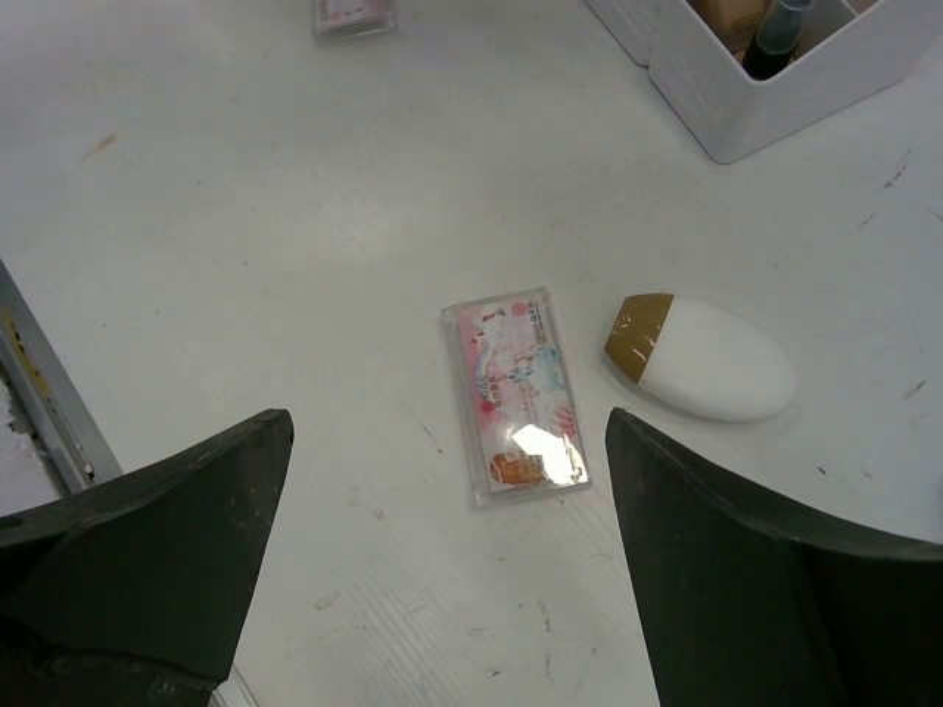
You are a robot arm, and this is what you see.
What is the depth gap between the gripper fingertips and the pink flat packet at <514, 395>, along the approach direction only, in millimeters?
About 104 millimeters along the axis.

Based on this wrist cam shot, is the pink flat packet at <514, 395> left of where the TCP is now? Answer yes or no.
No

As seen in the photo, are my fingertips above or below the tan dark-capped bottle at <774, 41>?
The fingertips appear below the tan dark-capped bottle at <774, 41> in the photo.

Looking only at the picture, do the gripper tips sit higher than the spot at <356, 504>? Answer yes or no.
Yes.

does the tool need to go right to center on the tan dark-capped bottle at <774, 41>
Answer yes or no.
Yes

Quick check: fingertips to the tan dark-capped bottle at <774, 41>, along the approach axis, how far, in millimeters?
Estimated 232 millimeters.

